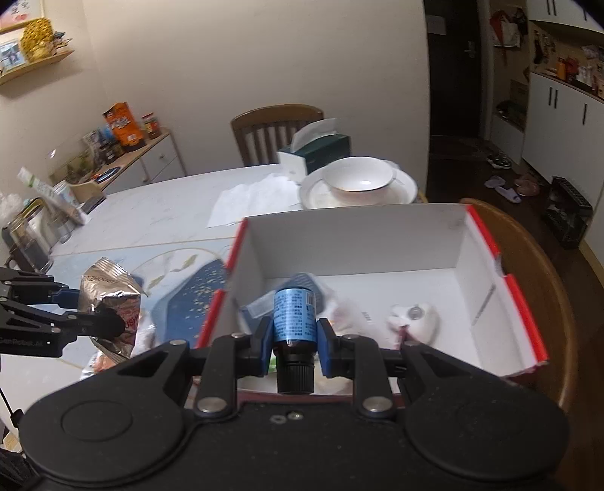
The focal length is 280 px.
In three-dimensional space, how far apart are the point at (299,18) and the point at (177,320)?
48.6 inches
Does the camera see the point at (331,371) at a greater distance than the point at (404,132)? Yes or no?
no
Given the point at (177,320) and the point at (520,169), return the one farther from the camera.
the point at (520,169)
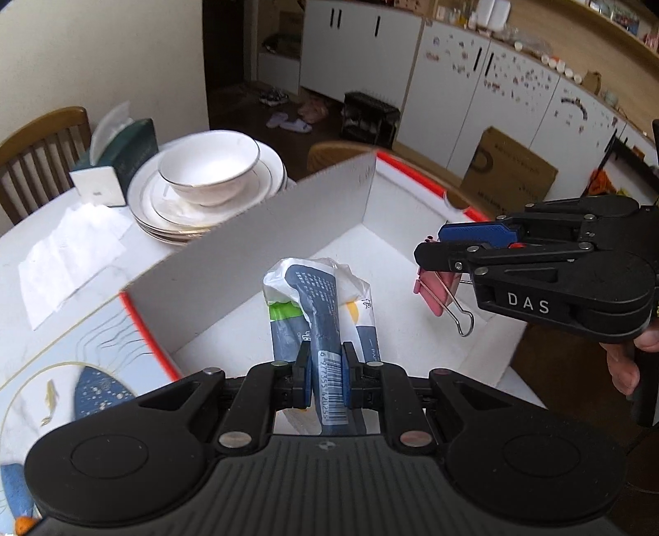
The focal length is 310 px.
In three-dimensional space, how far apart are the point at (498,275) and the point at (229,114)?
101.5 inches
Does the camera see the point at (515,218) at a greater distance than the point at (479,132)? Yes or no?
no
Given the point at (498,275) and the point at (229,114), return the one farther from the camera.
the point at (229,114)
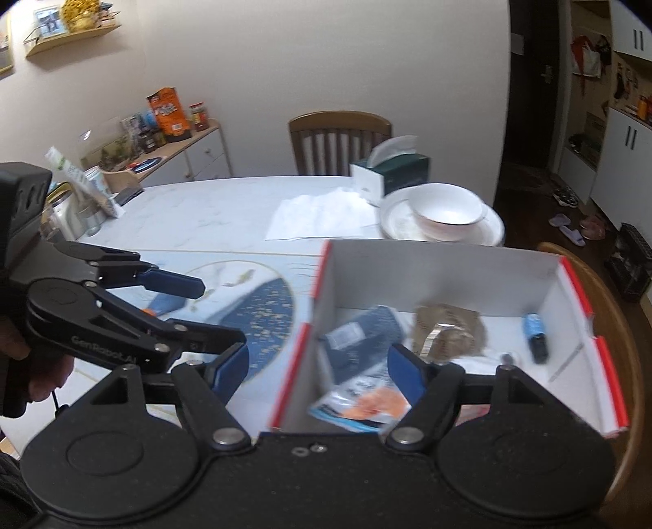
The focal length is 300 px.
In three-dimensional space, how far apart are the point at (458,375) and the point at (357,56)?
50.4 inches
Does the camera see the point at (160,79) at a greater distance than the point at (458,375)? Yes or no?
yes
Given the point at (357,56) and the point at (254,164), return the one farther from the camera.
the point at (254,164)
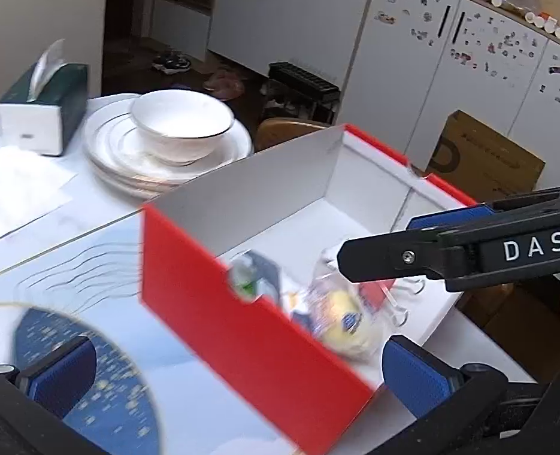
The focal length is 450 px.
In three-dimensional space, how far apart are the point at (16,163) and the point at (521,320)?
73.8 inches
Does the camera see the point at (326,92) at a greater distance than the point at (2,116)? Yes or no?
yes
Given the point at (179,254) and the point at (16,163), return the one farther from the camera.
the point at (16,163)
